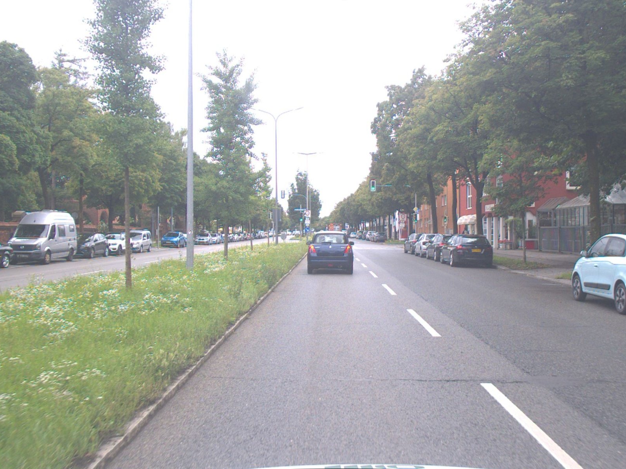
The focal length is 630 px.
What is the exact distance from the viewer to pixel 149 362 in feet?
19.7

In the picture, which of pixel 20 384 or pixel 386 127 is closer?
pixel 20 384

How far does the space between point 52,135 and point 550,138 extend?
3471 cm

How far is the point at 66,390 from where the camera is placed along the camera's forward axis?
4800 mm

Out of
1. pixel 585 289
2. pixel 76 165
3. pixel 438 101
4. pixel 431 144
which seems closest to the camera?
pixel 585 289

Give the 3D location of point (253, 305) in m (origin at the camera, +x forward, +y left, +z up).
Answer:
(11.91, 1.11, -1.27)

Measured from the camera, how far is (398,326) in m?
10.4

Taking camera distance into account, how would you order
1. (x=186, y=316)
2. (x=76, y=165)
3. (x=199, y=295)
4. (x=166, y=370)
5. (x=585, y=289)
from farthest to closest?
(x=76, y=165)
(x=585, y=289)
(x=199, y=295)
(x=186, y=316)
(x=166, y=370)

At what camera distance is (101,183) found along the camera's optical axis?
54.7 metres

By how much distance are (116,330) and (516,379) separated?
15.4ft

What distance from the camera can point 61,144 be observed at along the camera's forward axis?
42090 mm

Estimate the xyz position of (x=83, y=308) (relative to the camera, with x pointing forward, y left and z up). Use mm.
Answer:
(8869, 3161, -973)

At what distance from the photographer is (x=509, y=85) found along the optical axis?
19.3 metres

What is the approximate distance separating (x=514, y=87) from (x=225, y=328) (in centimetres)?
1392

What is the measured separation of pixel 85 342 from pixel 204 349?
1.31 m

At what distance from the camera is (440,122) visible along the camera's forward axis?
36779 millimetres

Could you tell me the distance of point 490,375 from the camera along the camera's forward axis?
682cm

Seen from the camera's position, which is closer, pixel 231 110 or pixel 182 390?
pixel 182 390

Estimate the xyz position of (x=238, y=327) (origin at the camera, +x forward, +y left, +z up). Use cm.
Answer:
(976, 114, -136)

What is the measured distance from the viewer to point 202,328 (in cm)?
794

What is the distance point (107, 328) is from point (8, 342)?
3.49 feet

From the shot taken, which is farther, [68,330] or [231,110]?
[231,110]

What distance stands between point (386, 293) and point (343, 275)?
6491 mm
